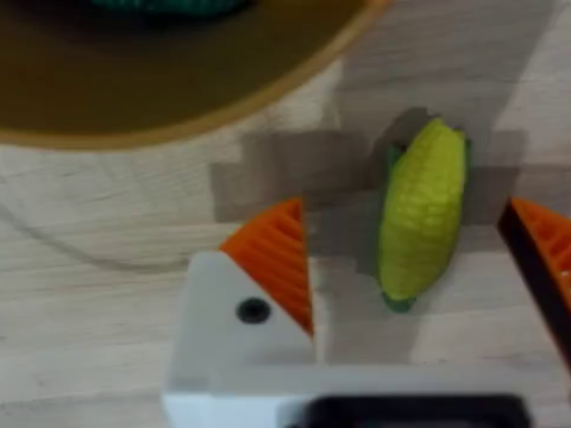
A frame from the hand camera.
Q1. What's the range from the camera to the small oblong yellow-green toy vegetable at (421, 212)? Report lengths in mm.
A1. It's about 167 mm away.

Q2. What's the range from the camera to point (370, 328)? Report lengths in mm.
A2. It's about 235 mm away.

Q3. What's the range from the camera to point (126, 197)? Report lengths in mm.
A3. It's about 196 mm away.

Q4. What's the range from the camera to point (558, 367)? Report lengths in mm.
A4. It's about 244 mm away.

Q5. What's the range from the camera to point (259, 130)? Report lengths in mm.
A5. It's about 182 mm away.

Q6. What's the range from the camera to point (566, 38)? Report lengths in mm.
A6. It's about 164 mm away.

